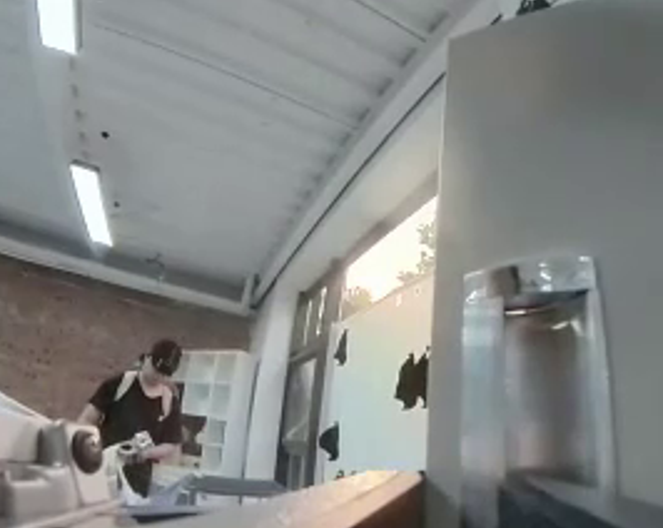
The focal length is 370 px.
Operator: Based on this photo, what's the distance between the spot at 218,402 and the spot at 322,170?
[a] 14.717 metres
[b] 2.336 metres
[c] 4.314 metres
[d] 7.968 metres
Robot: b
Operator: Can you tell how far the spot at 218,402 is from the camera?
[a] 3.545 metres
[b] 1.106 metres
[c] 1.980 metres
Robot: a
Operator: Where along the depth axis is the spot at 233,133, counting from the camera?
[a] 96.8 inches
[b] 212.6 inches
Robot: a
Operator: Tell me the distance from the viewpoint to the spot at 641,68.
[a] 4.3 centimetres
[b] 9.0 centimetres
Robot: b
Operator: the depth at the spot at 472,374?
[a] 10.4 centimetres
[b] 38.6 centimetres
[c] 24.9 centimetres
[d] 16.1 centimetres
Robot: a
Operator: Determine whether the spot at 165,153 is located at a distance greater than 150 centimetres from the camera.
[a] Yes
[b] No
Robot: a
